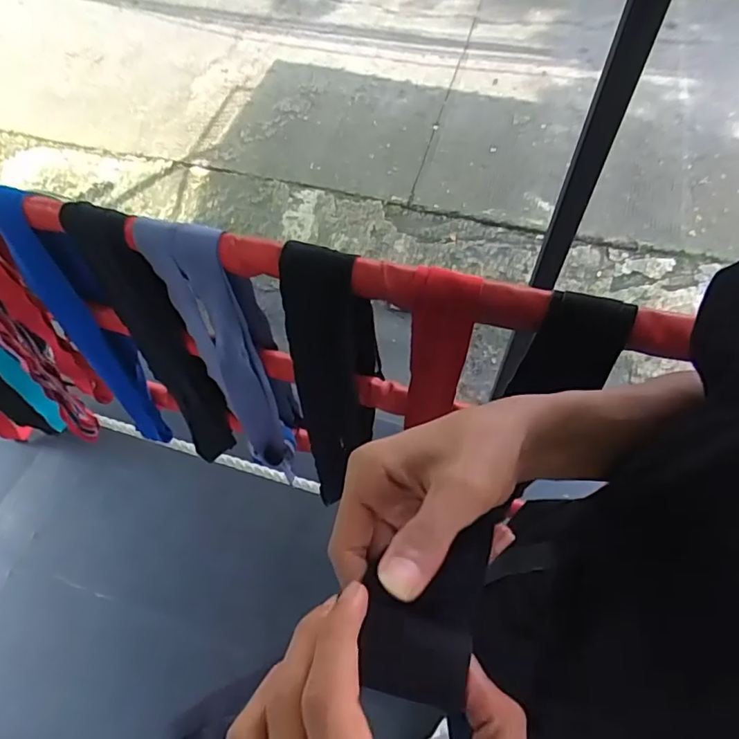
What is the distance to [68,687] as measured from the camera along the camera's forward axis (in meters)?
1.301

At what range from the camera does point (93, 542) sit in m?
1.418

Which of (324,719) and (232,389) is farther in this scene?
(232,389)

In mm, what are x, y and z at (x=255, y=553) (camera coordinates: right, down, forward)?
(-275, 443, 1300)

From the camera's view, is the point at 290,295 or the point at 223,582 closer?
the point at 290,295

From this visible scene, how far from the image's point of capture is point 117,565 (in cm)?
137.2

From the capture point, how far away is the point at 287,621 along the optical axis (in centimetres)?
128.9

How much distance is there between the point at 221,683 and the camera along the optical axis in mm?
1249

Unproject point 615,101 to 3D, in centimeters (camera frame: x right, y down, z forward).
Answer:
(32.1, -35.0, 70.3)

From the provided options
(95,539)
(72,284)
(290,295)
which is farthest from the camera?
(95,539)

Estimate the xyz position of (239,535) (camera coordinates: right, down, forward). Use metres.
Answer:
(-0.314, 0.401, 1.303)

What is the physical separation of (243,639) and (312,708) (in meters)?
1.263

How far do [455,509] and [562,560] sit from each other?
0.183 m

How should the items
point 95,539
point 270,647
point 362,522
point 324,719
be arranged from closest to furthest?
point 324,719
point 362,522
point 270,647
point 95,539

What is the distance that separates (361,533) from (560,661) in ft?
0.605

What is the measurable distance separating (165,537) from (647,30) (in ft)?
4.463

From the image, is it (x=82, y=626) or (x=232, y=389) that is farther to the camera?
(x=82, y=626)

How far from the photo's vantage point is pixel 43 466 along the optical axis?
1575 mm

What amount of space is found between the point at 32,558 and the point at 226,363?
1.128 metres

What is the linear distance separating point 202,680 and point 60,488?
67.0 cm

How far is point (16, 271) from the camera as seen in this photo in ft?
2.520

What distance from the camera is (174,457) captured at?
146.0 cm

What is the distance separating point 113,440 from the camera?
4.997ft
